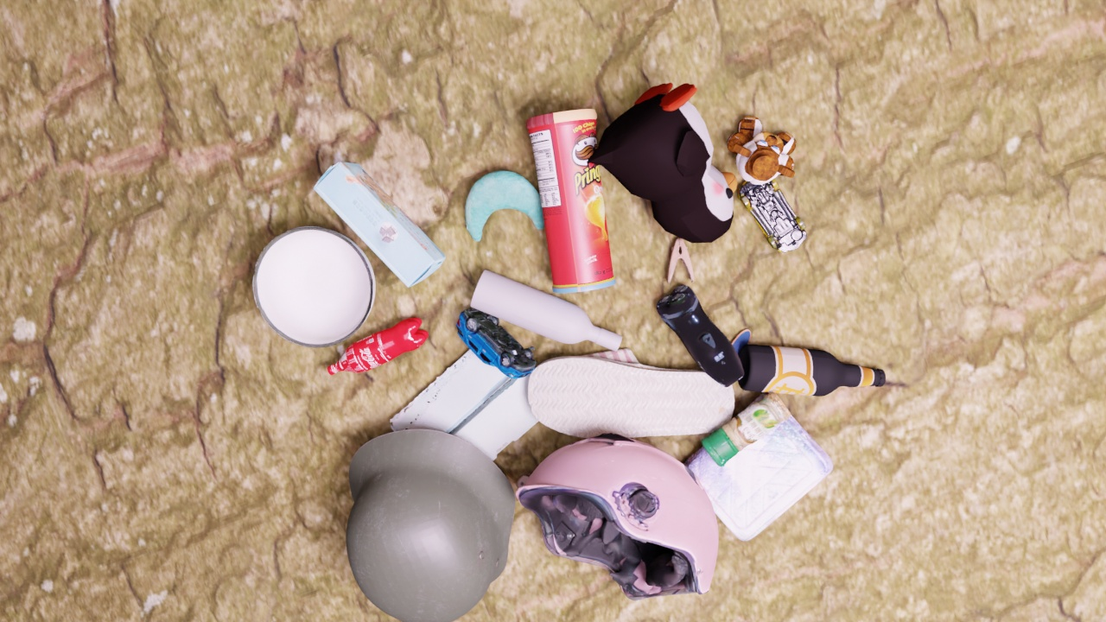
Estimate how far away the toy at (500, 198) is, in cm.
101.2
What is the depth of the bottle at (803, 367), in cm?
100.1
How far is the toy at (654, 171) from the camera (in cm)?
94.4
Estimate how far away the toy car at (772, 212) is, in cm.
99.0
